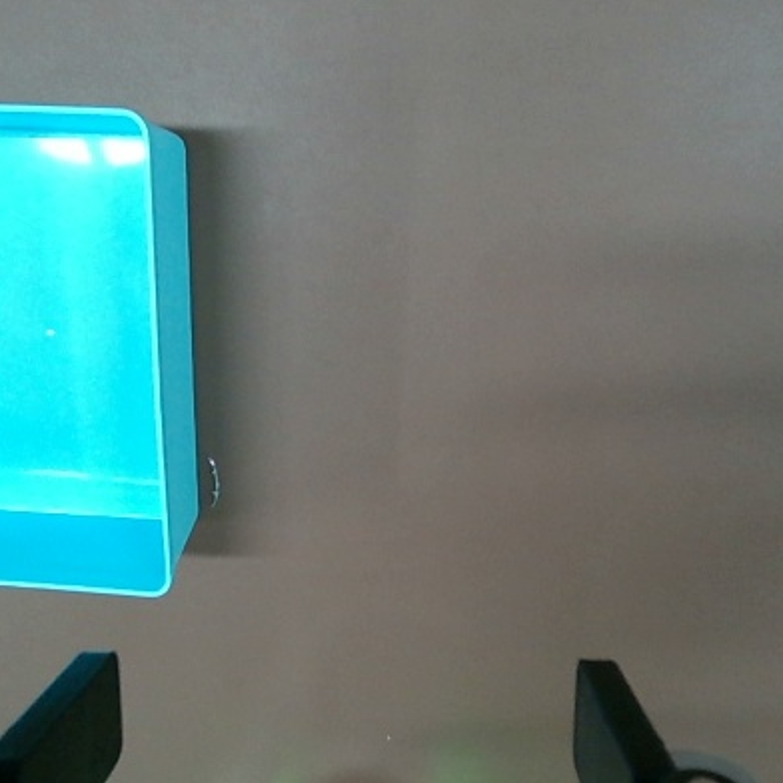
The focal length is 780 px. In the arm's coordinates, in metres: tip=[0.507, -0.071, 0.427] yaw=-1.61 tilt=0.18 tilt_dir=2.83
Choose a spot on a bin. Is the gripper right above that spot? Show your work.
Bin: pixel (178, 362)
Going straight down, the gripper lands at: (411, 343)
Gap right in the image ≈ -0.169 m
Gap up in the image ≈ -0.007 m
Image right, in the arm's axes = (cos(yaw), sin(yaw)) = (cos(-1.61), sin(-1.61)) = (-0.039, -0.999)
Image up, in the arm's axes = (-sin(yaw), cos(yaw)) = (0.999, -0.039)
Move = gap right × image right + gap up × image up = -0.169 × (-0.039, -0.999) + (-0.007) × (0.999, -0.039) = (0.000, 0.169) m
Target = tip + move = (0.507, -0.071) + (0.000, 0.169) = (0.507, 0.098) m
Distance to move = √(0.000² + 0.169²) = 0.169 m
Lined up (within 0.02 m)? 0.169 ≥ 0.02, so no
